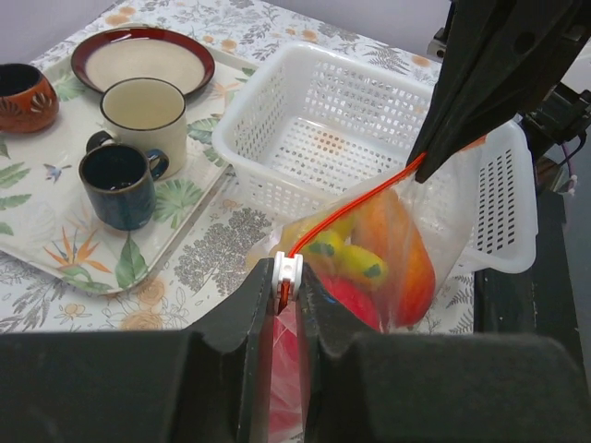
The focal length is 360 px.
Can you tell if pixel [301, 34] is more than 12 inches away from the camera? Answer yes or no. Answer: Yes.
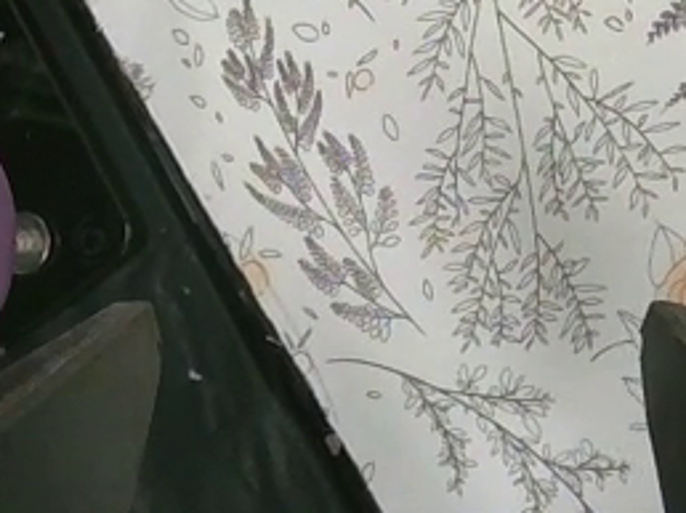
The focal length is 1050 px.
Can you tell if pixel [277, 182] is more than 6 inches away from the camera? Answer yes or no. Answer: Yes.
